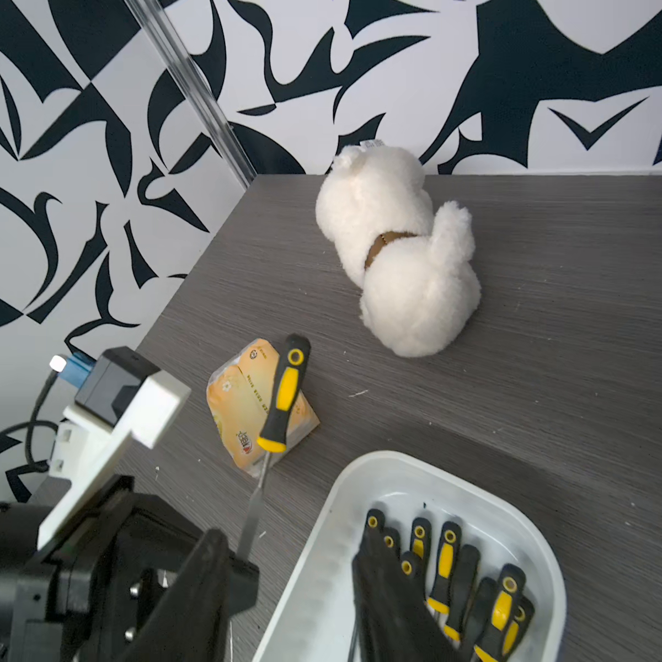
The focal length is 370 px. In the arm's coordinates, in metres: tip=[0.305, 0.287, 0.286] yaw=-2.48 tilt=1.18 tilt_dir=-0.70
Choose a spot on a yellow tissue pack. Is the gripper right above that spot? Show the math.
Yellow tissue pack: pixel (241, 382)
Where the gripper would land: (458, 612)
Error right in the picture ≈ -0.193 m
Error up in the picture ≈ 0.216 m
Picture right, in the arm's axes = (cos(yaw), sin(yaw)) = (cos(-2.48), sin(-2.48)) = (-0.789, -0.614)
Picture up, in the arm's axes = (-sin(yaw), cos(yaw)) = (0.614, -0.789)
Move = error right × picture right + error up × picture up = -0.193 × (-0.789, -0.614) + 0.216 × (0.614, -0.789) = (0.285, -0.052) m
Target = tip + move = (0.305, 0.287) + (0.285, -0.052) = (0.590, 0.235) m
Distance to move = √(0.285² + (-0.052)²) = 0.290 m
Lined up (within 0.02 m)? 0.290 ≥ 0.02, so no
